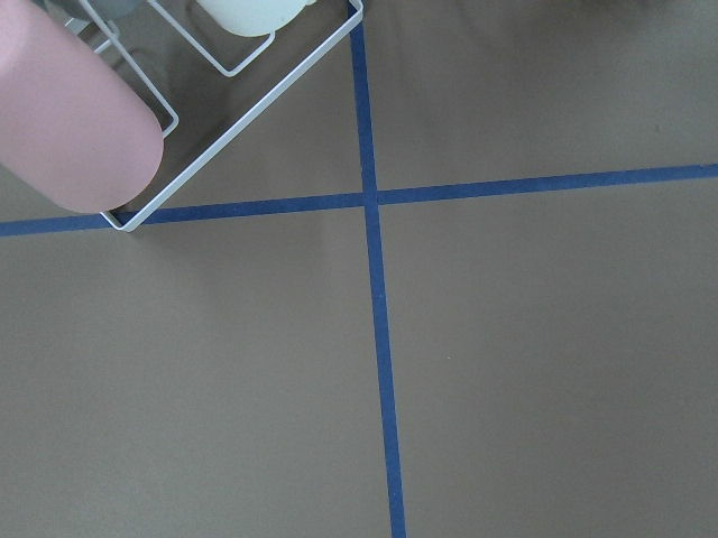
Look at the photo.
Judging by eye, the spot at 80,376 is 361 millimeters from the camera.
The depth at the spot at 435,232 is 363 millimeters.
The range from the camera to the spot at 292,444 is 361 millimeters.
